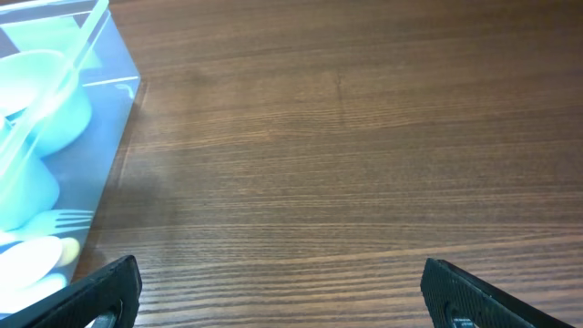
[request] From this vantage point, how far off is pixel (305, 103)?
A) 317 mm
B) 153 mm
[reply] A) 317 mm
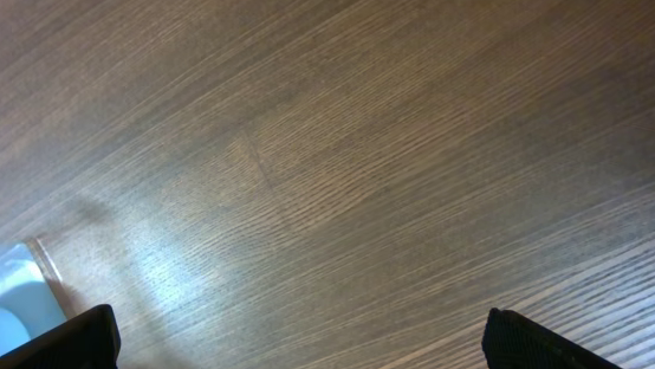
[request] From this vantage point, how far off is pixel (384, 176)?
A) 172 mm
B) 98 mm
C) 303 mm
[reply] C) 303 mm
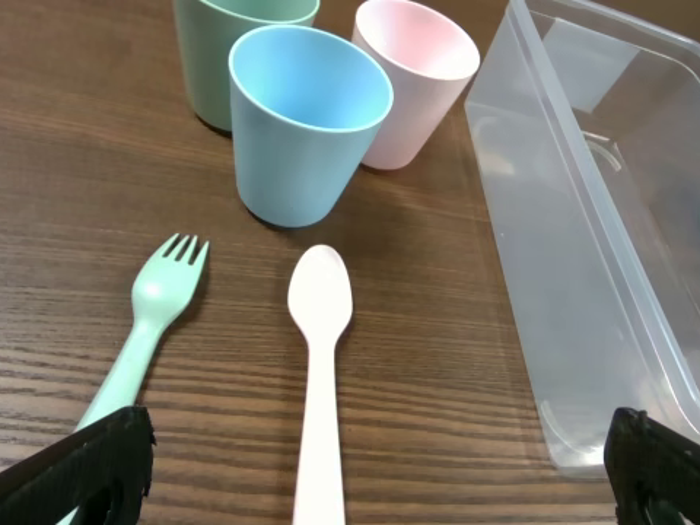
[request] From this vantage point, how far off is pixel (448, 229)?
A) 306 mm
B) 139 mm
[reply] A) 306 mm
